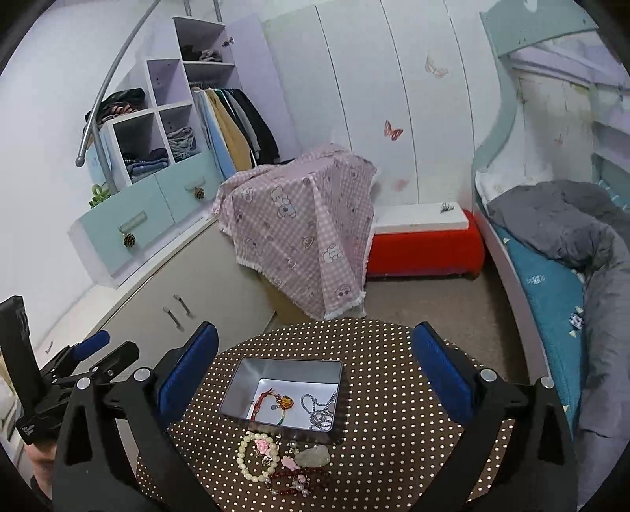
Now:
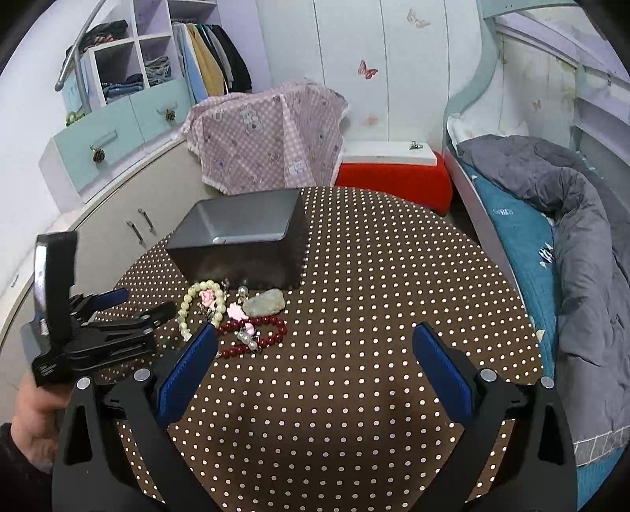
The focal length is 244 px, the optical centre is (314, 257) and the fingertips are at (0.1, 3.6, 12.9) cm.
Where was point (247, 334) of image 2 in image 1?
[300, 483]
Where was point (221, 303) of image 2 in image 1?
[275, 455]
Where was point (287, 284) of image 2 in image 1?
[331, 442]
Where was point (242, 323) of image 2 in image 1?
[295, 473]
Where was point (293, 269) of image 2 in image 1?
[337, 428]
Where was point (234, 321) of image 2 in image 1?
[288, 470]
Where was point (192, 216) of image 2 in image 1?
[238, 372]
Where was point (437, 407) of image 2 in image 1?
out of view
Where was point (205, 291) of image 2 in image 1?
[259, 440]
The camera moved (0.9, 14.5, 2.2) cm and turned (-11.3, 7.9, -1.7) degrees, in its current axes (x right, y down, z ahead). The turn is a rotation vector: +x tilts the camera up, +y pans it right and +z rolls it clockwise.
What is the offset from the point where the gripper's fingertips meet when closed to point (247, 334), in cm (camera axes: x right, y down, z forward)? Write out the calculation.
Same point in image 1: (300, 483)
Lens distortion: too large to triangulate
Depth by eye ≈ 20.1 cm
Right of the camera ≈ -5.8 cm
Down from the camera ≈ 6.8 cm
Offset = (right, down, depth) − fingertips = (-5.8, 6.8, 20.1) − (0.1, 3.6, 12.9) = (-5.9, 3.2, 7.2) cm
If I closed now, would that point be between the fingertips? no
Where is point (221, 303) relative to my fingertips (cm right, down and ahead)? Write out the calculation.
Same point in image 1: (275, 455)
Lens distortion: too large to triangulate
Depth by eye ≈ 23.5 cm
Right of the camera ≈ -9.6 cm
Down from the camera ≈ 4.8 cm
Offset = (right, down, depth) − fingertips = (-9.6, 4.8, 23.5) − (0.1, 3.6, 12.9) = (-9.7, 1.2, 10.6) cm
If I closed now, would that point be between the fingertips? no
